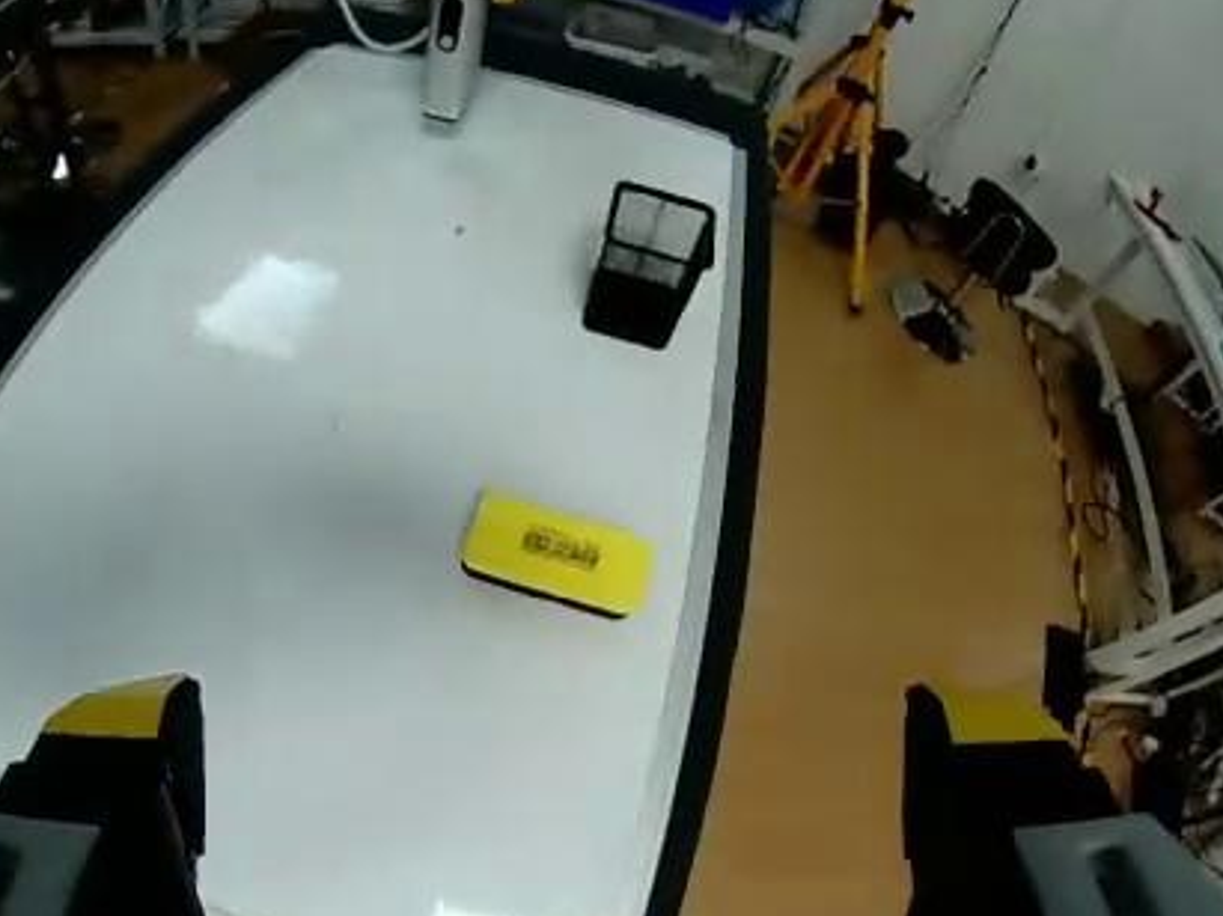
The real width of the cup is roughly 7.3 centimetres.
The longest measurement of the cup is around 12.3 centimetres.
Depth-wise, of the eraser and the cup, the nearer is the eraser.
